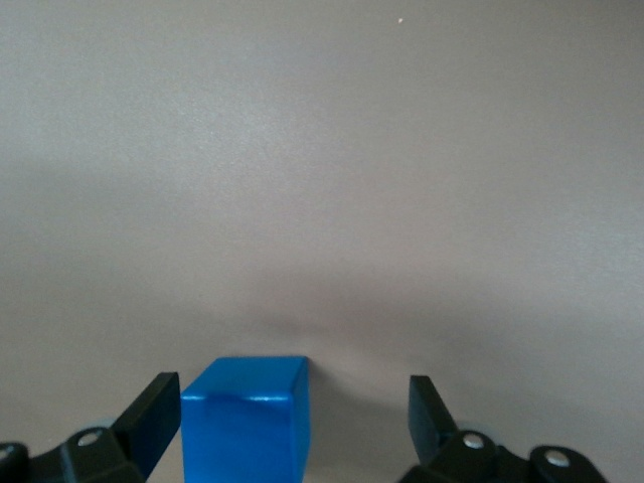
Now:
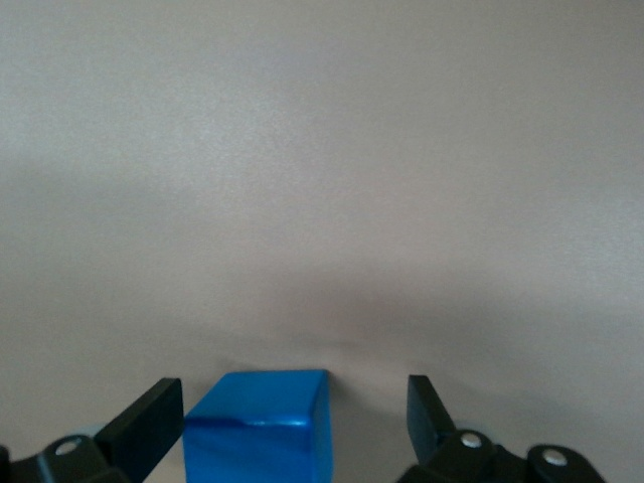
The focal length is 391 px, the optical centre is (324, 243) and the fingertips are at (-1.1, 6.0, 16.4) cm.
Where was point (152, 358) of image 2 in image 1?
[151, 343]
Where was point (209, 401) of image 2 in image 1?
[202, 381]
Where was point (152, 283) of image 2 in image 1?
[153, 275]
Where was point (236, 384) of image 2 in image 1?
[226, 367]
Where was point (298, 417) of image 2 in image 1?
[280, 394]
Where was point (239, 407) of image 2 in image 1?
[228, 385]
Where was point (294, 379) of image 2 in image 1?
[277, 364]
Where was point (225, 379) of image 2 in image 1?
[216, 363]
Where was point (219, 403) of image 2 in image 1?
[211, 382]
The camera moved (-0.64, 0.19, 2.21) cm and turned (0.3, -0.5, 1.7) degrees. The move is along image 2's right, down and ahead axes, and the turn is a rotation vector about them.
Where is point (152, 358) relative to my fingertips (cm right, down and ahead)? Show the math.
Same point in image 1: (151, 343)
Lens distortion: small
Corrected for the turn = (151, 343) rotated by (-0.3, 0.5, -1.7) degrees = (158, 350)
Disparity in y = 350 - 358 = -8 px, too small to triangulate
Depth ≈ 19.1 cm
Right of the camera = (x - centre x) × depth / focal length = (152 - 324) × 19.1 / 391 = -8.4 cm
Down from the camera = (y - centre y) × depth / focal length = (358 - 243) × 19.1 / 391 = 5.6 cm
Offset = (right, down, depth) - fingertips = (-8.4, 5.6, 19.1) - (-1.1, 6.0, 16.4) = (-7.3, -0.4, 2.7) cm
Would closing now pinch that exact spot? no
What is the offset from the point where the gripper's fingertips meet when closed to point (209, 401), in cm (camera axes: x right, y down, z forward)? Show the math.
Same point in image 1: (202, 381)
Lens distortion: small
Corrected for the turn = (202, 381) rotated by (-0.3, 0.5, -1.7) degrees = (210, 386)
Disparity in y = 386 - 401 = -15 px
Pixels from centre = 386 - 243 = 143 px
Depth = (focal length × move down - pixels from centre × move ahead) / disparity = (391 × 0.19 - 143 × 2.21) / (-15) = (74.29 - 316.03) / (-15) = -241.74 / (-15) = 16.1 cm
Right of the camera = (x - centre x) × depth / focal length = (209 - 324) × 16.1 / 391 = -4.7 cm
Down from the camera = (y - centre y) × depth / focal length = (401 - 243) × 16.1 / 391 = 6.5 cm
Offset = (right, down, depth) - fingertips = (-4.7, 6.5, 16.1) - (-1.1, 6.0, 16.4) = (-3.6, 0.5, -0.3) cm
Would closing now pinch that exact spot? maybe
